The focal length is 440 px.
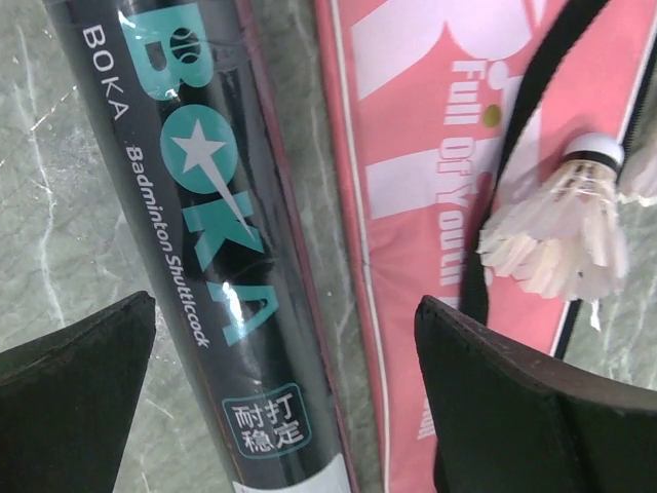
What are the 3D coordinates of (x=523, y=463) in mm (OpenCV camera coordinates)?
(33, 38, 78)

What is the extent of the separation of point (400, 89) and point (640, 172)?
0.486ft

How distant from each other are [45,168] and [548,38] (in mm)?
242

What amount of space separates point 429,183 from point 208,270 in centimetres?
12.5

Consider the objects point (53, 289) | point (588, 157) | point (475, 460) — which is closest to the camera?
point (475, 460)

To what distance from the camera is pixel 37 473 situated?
80 millimetres

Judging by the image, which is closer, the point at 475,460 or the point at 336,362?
the point at 475,460

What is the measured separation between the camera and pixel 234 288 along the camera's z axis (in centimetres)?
15.9

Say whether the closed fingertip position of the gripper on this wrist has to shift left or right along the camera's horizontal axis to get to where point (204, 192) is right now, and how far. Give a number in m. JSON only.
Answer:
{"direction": "left", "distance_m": 0.026}

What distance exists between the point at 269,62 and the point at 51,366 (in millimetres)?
158

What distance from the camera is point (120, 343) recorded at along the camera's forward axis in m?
0.12

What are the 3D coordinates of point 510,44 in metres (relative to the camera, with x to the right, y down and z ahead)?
(0.087, -0.096, 0.215)

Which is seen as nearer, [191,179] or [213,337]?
[191,179]

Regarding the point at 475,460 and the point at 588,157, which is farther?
the point at 588,157

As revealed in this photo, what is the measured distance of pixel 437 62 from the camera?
205 millimetres

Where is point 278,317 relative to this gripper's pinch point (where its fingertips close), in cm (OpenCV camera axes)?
(-0.5, 0.9, 2.2)

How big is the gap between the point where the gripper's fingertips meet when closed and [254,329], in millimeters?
26

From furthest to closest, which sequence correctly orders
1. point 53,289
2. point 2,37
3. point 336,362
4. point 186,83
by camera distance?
point 336,362
point 53,289
point 2,37
point 186,83

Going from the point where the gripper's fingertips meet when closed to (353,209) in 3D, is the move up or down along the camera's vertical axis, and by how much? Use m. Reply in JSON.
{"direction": "up", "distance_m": 0.037}

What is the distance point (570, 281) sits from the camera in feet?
0.77

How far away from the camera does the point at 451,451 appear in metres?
0.11

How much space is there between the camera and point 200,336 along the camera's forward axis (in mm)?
168

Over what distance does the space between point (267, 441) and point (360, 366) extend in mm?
96

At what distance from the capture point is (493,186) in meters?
0.24

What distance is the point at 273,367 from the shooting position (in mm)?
175

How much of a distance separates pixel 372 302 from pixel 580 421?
0.18 m

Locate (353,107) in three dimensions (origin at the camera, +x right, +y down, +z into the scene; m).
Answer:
(0.011, -0.063, 0.202)
